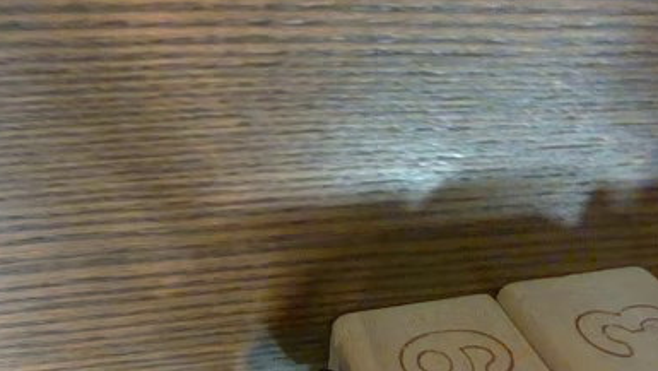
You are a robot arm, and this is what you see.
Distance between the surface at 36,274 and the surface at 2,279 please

0.2 in

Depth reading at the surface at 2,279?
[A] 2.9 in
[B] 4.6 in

A

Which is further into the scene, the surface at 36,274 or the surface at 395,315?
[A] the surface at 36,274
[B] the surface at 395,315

B

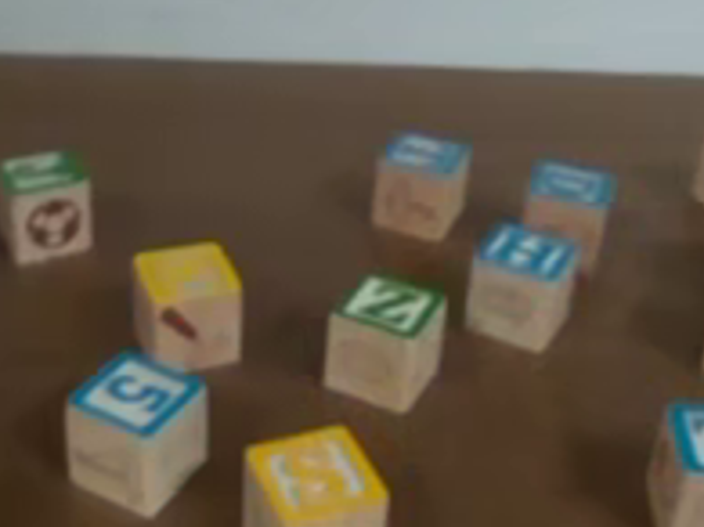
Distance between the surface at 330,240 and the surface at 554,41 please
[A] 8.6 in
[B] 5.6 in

A

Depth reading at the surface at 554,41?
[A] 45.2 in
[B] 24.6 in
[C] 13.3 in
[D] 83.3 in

B

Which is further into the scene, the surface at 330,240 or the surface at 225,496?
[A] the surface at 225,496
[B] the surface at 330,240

B

